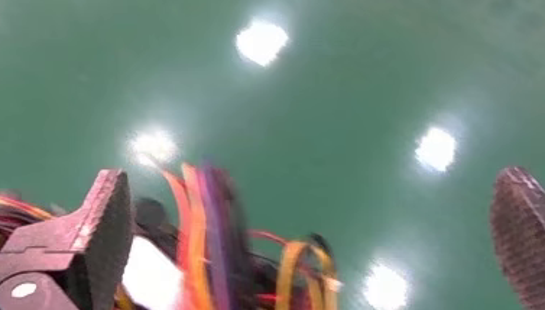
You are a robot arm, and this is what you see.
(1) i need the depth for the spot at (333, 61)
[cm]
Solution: Close to 233.6 cm.
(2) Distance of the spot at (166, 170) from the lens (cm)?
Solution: The spot at (166, 170) sits about 172.1 cm away.
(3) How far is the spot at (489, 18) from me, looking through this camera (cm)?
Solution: The spot at (489, 18) sits about 307.2 cm away.
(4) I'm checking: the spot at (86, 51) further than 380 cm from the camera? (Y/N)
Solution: N
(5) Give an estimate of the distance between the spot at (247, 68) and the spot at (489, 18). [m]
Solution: I get 1.523 m.
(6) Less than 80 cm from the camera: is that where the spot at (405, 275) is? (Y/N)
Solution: N
